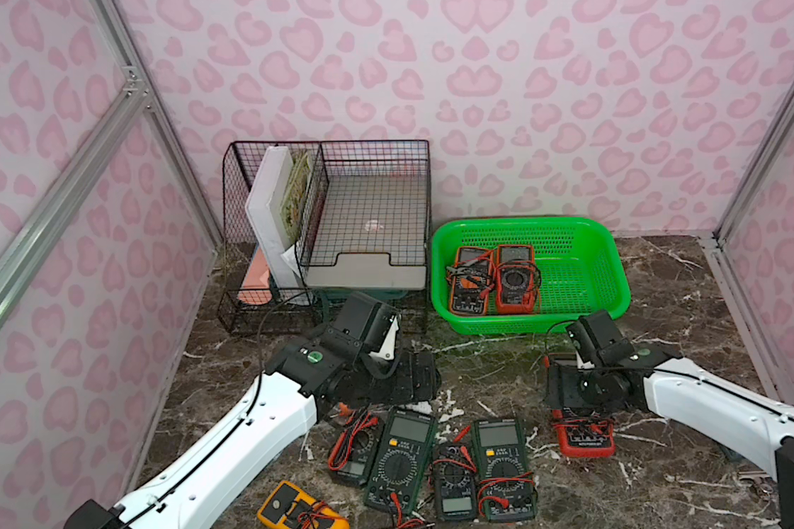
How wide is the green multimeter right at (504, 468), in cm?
9.1
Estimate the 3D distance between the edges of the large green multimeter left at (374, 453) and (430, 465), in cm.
9.4
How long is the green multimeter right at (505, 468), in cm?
16.7
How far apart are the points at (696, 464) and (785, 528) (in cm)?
43.8
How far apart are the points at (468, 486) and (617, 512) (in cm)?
24.1
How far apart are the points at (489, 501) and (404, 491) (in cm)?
13.6
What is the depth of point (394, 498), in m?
0.82
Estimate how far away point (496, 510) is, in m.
0.81
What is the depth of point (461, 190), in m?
1.18
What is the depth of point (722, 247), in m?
1.26
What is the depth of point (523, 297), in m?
1.03
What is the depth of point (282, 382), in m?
0.53
